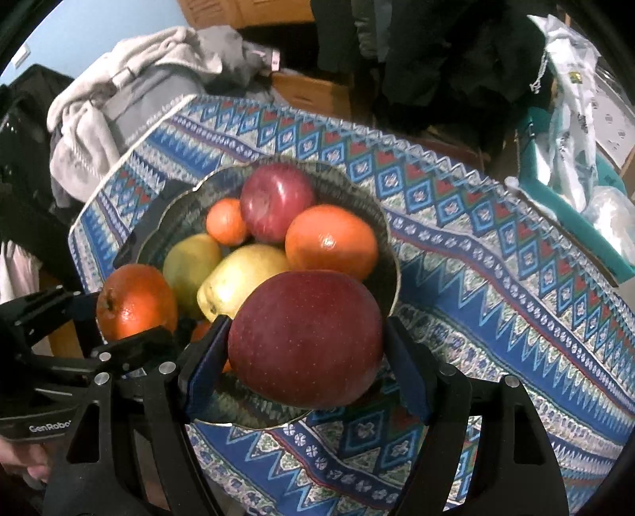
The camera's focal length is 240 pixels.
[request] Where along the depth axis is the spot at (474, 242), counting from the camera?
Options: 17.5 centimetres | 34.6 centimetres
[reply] 17.5 centimetres
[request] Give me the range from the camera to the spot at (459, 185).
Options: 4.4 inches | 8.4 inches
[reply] 8.4 inches
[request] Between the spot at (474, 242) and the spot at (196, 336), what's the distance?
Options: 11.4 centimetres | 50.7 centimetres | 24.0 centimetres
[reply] 24.0 centimetres
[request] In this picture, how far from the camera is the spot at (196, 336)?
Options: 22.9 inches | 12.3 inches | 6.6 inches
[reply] 6.6 inches
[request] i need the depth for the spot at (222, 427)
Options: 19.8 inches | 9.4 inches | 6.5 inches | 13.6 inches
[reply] 6.5 inches
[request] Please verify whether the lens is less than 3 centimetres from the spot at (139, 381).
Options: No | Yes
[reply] No
